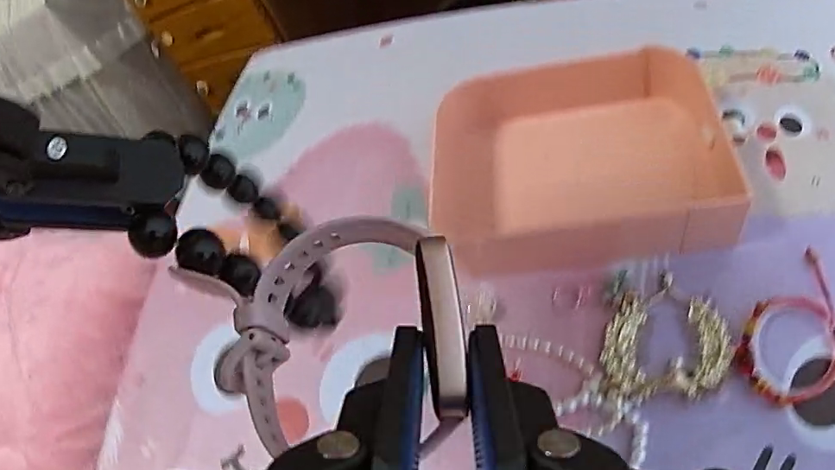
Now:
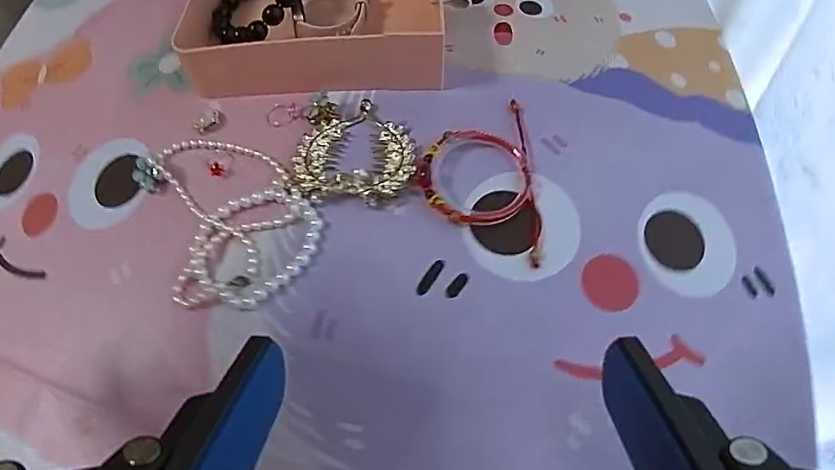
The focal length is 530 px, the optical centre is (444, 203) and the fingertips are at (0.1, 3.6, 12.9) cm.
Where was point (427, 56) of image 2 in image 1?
[733, 222]
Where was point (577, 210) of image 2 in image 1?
out of view
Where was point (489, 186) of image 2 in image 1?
[803, 356]
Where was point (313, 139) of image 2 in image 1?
[617, 329]
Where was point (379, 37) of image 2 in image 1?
[685, 208]
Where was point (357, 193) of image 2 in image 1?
[682, 389]
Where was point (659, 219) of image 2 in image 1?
out of view
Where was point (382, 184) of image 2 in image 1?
[706, 376]
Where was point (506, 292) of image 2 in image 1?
[829, 465]
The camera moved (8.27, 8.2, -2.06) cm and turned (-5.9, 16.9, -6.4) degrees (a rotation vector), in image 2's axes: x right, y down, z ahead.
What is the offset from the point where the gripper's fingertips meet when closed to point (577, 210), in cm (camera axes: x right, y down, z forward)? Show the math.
In image 1: out of view, so can't triangulate
Depth ≈ 29.6 cm
Right of the camera ≈ 7.6 cm
Down from the camera ≈ 0.4 cm
Offset = (right, down, depth) − fingertips = (7.6, 0.4, 29.6) − (0.1, 3.6, 12.9) = (7.5, -3.2, 16.7) cm
Between the fingers? no
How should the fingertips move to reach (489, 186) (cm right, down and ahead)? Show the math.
In image 1: (803, 356)
Lens distortion: too large to triangulate
Depth ≈ 30.2 cm
Right of the camera = (x − centre x) × depth ÷ focal length = (489 − 444) × 30.2 ÷ 530 = 2.6 cm
Down from the camera = (y − centre y) × depth ÷ focal length = (186 − 203) × 30.2 ÷ 530 = -1.0 cm
Offset = (right, down, depth) − fingertips = (2.6, -1.0, 30.2) − (0.1, 3.6, 12.9) = (2.5, -4.6, 17.3) cm
Between the fingers? no
